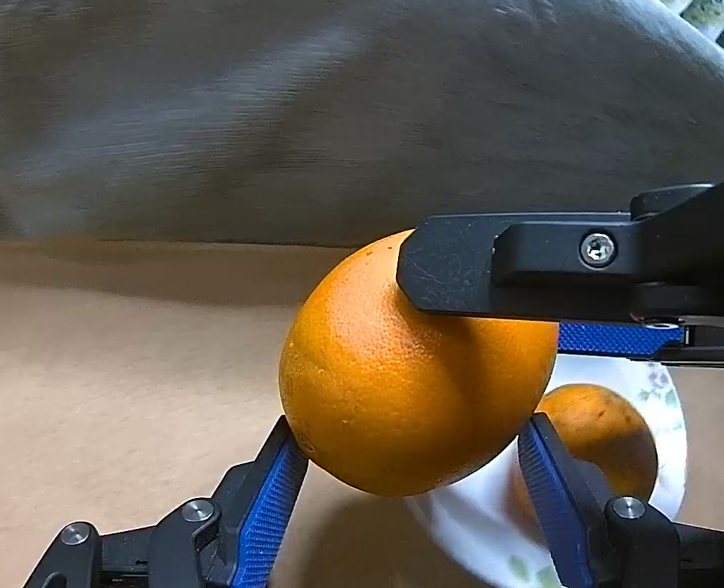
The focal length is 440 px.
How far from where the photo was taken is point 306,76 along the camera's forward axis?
13.5 centimetres

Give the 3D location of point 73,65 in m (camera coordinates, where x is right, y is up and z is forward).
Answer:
(-0.107, 0.082, 0.119)

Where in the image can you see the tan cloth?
(27, 375)

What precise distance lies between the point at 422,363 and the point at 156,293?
17.2cm

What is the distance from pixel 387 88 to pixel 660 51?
12.2 centimetres

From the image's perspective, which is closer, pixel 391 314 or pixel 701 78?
pixel 391 314

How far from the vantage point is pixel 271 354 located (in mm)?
204

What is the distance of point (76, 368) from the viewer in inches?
6.93

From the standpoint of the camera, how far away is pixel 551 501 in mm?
78

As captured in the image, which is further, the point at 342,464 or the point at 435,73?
the point at 435,73

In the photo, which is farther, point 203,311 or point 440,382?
point 203,311

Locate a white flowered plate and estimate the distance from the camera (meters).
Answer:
(670,469), 0.180 meters

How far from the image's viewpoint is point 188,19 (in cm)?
11.9

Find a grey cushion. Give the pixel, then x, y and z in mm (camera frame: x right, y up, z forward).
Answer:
(279, 44), at (-29, 82, 127)

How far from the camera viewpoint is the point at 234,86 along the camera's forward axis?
0.135m

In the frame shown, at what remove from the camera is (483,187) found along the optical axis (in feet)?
0.626

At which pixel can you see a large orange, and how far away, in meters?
[416,375], 0.081 meters

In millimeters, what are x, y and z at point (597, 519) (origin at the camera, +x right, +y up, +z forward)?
(42, -41, 64)

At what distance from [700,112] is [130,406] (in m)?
0.308

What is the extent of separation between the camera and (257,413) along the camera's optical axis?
0.187m

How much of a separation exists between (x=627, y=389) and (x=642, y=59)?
6.89 inches
